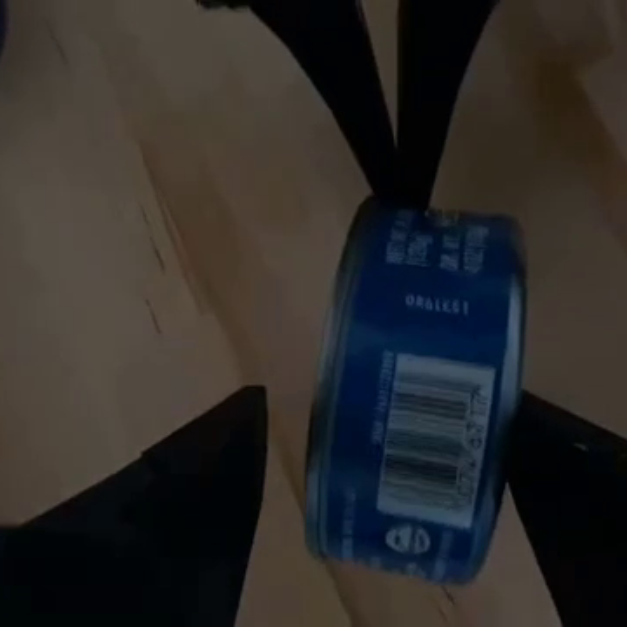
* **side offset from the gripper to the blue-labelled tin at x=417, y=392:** Right 3 mm.
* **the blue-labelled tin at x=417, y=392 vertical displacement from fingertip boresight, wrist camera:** Up 10 mm.
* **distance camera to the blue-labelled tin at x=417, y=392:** 98 mm.
